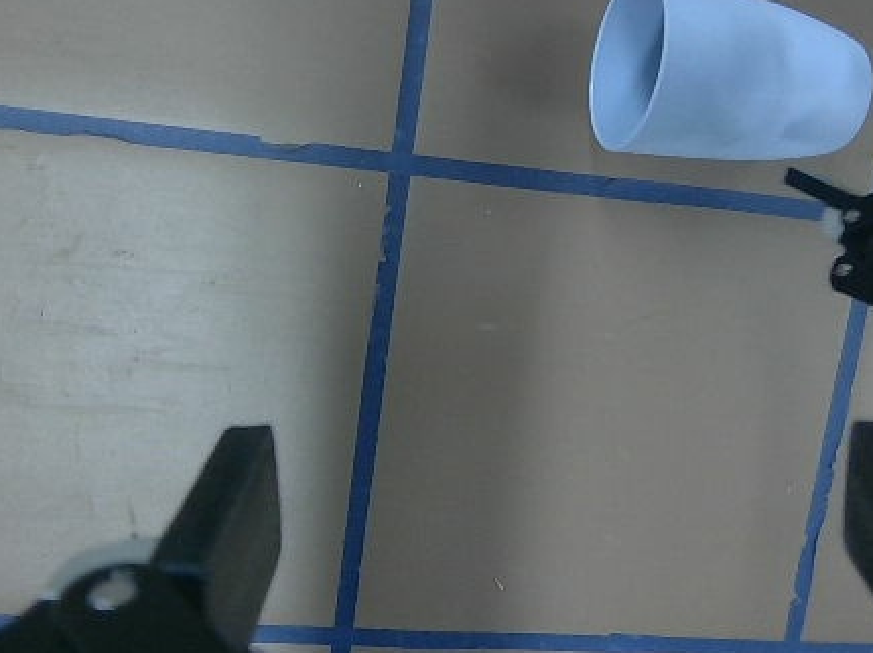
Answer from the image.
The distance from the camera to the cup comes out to 37.5 cm.
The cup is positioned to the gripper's right.
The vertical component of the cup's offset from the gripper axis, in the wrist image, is 4.9 cm up.
